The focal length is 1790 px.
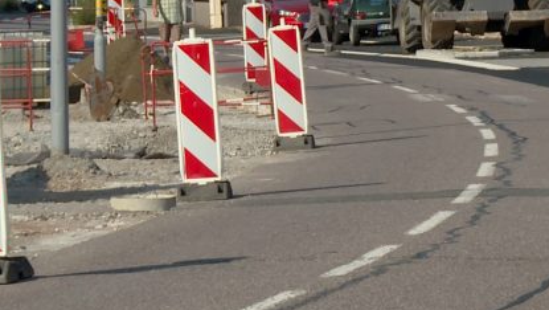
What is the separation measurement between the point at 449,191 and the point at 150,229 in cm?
286

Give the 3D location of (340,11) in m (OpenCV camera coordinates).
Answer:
(1.72, -3.74, 46.58)

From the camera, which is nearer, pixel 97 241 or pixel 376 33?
pixel 97 241

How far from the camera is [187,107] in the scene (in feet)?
46.6

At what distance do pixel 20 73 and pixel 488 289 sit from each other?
15618mm

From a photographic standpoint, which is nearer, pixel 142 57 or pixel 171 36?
pixel 142 57

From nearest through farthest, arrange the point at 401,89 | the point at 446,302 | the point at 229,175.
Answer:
the point at 446,302
the point at 229,175
the point at 401,89

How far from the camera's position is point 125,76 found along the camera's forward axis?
83.0 feet

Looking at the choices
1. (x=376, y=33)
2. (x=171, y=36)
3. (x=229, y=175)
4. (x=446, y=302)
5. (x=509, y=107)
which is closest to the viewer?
(x=446, y=302)

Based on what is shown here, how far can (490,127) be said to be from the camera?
68.9 feet

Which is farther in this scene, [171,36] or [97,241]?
[171,36]

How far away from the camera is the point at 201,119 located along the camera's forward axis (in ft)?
47.0

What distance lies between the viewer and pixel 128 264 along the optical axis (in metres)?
11.2

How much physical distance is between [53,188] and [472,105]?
1007 cm

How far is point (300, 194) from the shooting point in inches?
586

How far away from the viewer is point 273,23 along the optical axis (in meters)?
43.4

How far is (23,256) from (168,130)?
10377mm

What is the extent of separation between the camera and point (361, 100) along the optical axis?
26.7 metres

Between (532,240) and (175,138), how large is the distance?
932cm

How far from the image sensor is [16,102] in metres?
24.1

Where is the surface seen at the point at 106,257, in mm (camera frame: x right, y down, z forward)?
(-1067, 652, 11558)

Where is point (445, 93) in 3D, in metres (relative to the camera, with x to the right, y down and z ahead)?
(2.63, -0.95, 27.47)

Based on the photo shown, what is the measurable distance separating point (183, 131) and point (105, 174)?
9.10 ft
